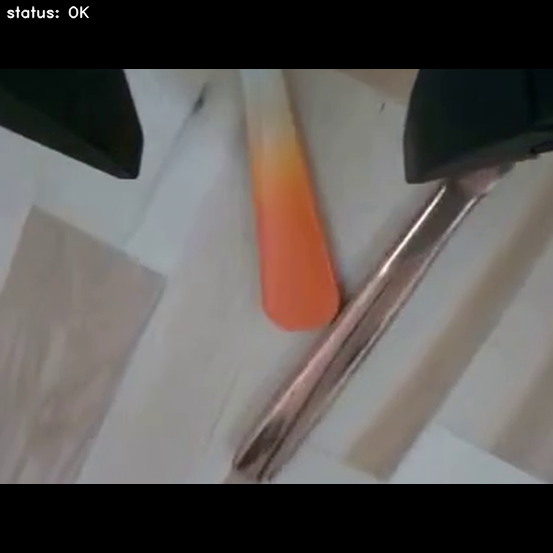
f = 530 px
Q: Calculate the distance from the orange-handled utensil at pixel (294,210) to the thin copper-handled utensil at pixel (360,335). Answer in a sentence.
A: The real-world distance between the orange-handled utensil at pixel (294,210) and the thin copper-handled utensil at pixel (360,335) is approximately 1.6 in.
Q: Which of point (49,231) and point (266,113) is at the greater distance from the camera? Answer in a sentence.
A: As for point (49,231) and point (266,113), the farther away is point (49,231).
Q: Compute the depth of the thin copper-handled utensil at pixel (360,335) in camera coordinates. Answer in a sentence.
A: The scene depth at the thin copper-handled utensil at pixel (360,335) is 5.9 in.
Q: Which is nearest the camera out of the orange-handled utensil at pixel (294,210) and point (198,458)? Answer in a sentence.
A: Depth-wise, of the orange-handled utensil at pixel (294,210) and point (198,458), the nearer is the orange-handled utensil at pixel (294,210).
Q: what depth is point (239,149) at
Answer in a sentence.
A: From the viewpoint of this photo, point (239,149) is 5.6 in away.
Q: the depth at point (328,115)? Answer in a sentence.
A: From the viewpoint of this photo, point (328,115) is 5.3 in away.
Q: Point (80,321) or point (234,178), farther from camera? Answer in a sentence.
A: In terms of distance to the camera, between point (80,321) and point (234,178) the larger belongs to point (80,321).
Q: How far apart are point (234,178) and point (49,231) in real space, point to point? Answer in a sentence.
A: The actual distance between point (234,178) and point (49,231) is close to 2.3 in.
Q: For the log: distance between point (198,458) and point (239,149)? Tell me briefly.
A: distance from point (198,458) to point (239,149) is roughly 3.9 in
